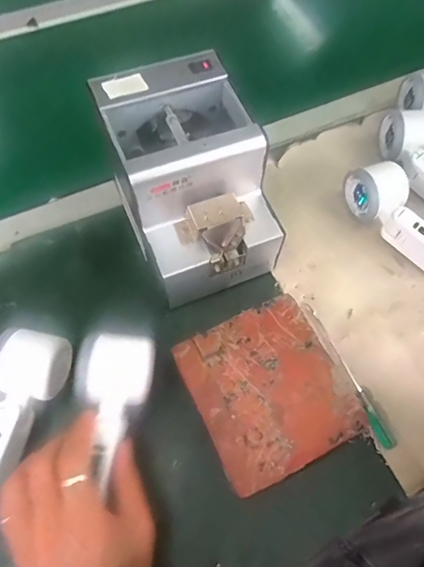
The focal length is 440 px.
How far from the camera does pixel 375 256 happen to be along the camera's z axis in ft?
1.582

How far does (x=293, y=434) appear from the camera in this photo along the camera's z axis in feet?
1.202

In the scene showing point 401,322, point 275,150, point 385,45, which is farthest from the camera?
point 385,45

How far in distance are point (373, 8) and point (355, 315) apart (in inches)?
35.14

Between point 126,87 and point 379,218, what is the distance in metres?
0.290

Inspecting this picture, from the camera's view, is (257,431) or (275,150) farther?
(275,150)

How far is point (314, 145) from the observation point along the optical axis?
0.545m

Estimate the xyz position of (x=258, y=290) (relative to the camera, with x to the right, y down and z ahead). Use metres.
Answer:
(0.050, 0.008, 0.462)

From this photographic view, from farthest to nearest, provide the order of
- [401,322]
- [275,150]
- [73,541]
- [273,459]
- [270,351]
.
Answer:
1. [275,150]
2. [401,322]
3. [270,351]
4. [273,459]
5. [73,541]

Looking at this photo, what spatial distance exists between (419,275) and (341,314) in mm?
106

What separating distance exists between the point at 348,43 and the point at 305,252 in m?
0.923

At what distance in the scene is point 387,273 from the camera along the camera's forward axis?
473mm

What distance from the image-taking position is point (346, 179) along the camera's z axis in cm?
49.2

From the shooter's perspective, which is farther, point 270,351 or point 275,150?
point 275,150

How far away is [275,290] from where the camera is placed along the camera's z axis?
0.462 metres

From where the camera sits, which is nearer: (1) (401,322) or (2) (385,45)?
(1) (401,322)

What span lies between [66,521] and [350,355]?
0.938 feet

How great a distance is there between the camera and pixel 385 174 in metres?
0.471

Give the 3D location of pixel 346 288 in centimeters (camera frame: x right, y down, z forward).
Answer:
(14.6, 0.6, 46.4)

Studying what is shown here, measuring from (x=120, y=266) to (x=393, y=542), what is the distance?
0.425 m

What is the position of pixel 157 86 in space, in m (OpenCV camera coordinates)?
(-0.047, -0.173, 0.394)

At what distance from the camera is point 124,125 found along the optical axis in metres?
0.410

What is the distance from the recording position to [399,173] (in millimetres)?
473
